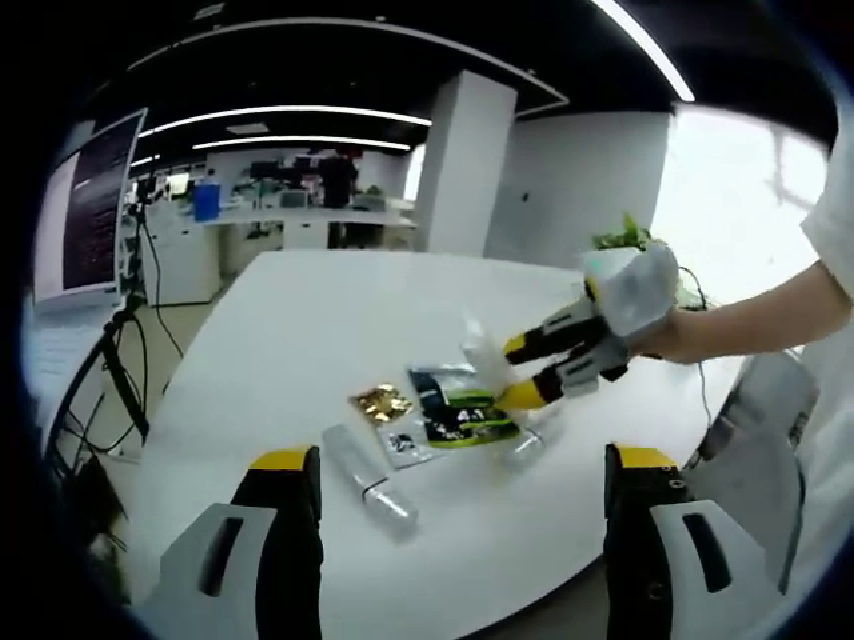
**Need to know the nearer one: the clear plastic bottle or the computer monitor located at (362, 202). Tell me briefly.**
The clear plastic bottle is nearer the lens.

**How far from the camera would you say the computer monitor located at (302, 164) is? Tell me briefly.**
Around 373.4 centimetres.

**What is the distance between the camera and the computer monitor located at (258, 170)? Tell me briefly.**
Approximately 366.5 centimetres.

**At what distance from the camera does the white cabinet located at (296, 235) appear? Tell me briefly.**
Estimated at 196.2 centimetres.

